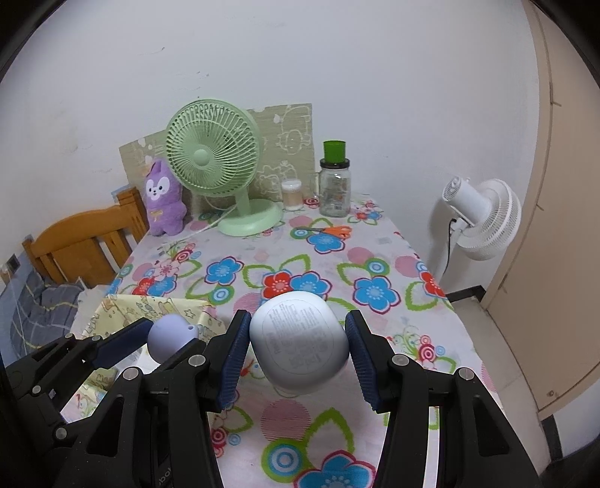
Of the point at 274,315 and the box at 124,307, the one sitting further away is the box at 124,307.
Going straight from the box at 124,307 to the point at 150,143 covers 51 centimeters.
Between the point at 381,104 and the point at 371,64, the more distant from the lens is the point at 381,104.
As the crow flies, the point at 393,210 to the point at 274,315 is 74 centimeters.
